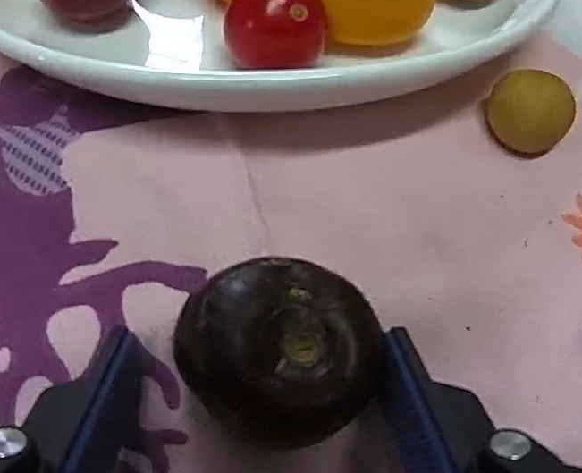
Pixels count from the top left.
1. camera to the surface at 575,22 longer than camera to the dark fruit located at 280,350? True or false?
True
2. Along the viewing direction, how far away is the surface at 574,270? Answer in a sentence.
I'd say 14.3 cm.
3. Which of the surface at 266,269 or the surface at 172,167 is the shorter distance from the camera? Tell me briefly.
Going with the surface at 266,269.
4. Give an estimate of the distance between the dark fruit located at 280,350 and the surface at 297,440. Tell me briefly.
Best guess: 1.9 cm.
5. Which is farther out, the surface at 43,444 or the surface at 136,434? Answer in a sentence.
The surface at 136,434 is the farther one.
6. The surface at 297,440 — depth? Answer in a sentence.
It's roughly 10.6 cm from the lens.
